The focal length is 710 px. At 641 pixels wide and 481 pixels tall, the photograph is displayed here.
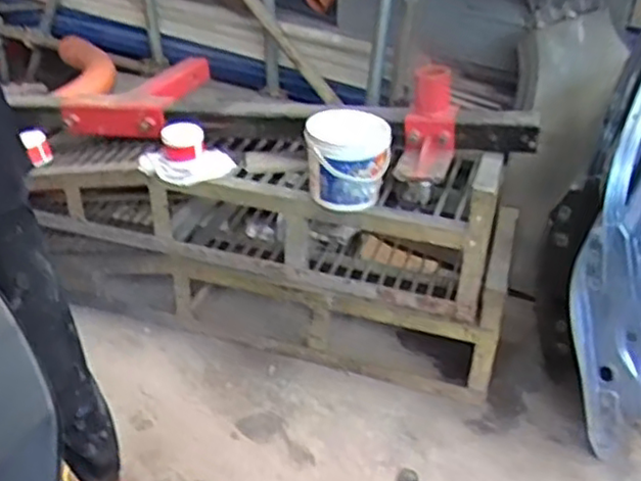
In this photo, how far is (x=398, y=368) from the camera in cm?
188.8

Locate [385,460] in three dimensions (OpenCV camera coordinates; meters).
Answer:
(0.159, 0.534, 1.715)

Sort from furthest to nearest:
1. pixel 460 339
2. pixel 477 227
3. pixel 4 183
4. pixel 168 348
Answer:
pixel 168 348 > pixel 460 339 > pixel 477 227 > pixel 4 183

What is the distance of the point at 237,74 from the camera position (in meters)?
2.688

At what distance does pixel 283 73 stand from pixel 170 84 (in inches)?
15.38

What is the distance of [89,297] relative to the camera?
217.2cm

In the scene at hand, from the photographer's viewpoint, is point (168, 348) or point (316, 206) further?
point (168, 348)

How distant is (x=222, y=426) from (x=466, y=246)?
761 millimetres

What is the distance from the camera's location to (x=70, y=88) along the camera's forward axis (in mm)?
2401

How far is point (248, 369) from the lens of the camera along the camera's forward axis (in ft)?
6.426

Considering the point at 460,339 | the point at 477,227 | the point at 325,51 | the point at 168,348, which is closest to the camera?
the point at 477,227

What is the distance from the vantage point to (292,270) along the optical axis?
6.022ft

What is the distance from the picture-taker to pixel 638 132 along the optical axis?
4.928ft

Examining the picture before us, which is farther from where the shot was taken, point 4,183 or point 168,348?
point 168,348

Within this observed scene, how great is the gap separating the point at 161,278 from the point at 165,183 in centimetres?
34.2

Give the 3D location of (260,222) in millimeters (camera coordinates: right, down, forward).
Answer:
(-193, -59, 2248)

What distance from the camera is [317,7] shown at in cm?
242.6

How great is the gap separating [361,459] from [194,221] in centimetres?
88.8

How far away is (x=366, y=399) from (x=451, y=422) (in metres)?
0.223

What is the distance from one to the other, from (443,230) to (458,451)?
54.6cm

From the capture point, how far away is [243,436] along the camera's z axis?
5.785ft

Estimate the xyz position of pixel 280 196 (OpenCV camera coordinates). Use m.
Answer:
(-0.096, -0.105, 1.688)

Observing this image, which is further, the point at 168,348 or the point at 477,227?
the point at 168,348
